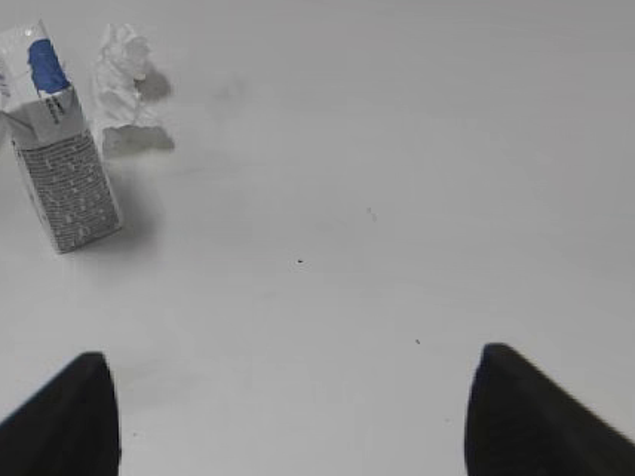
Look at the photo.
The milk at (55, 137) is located 26.7 centimetres from the end effector's fingertips.
